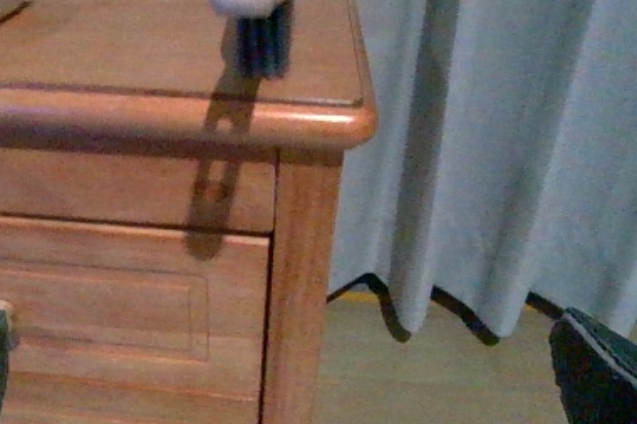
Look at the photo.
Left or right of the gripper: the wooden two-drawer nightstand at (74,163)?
Left
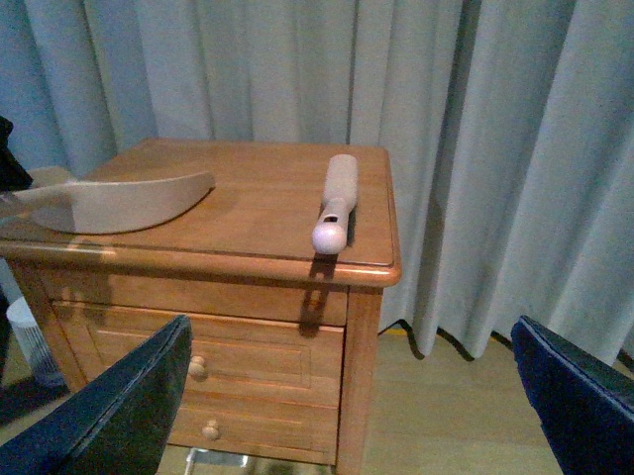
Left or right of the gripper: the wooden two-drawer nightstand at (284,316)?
Left
